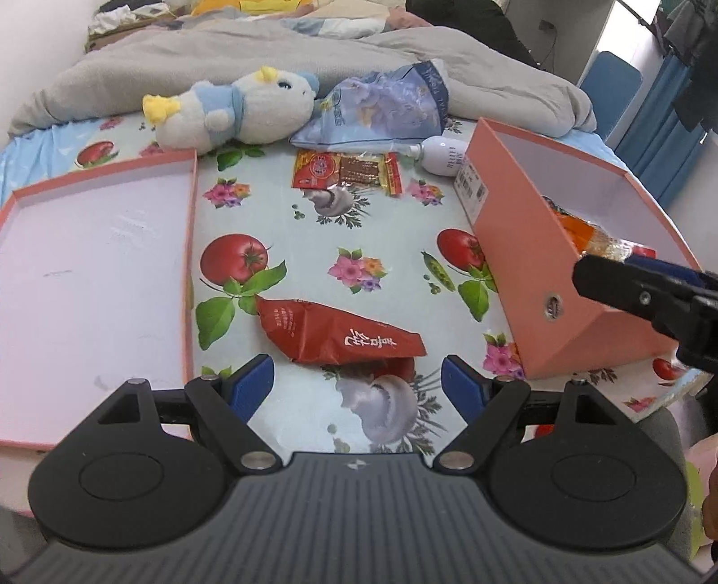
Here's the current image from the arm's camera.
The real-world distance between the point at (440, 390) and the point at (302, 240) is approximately 20 cm.
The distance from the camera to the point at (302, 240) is 35 cm.
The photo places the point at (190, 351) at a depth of 24 cm.
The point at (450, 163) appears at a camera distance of 44 cm.
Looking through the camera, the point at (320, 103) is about 44 cm away.
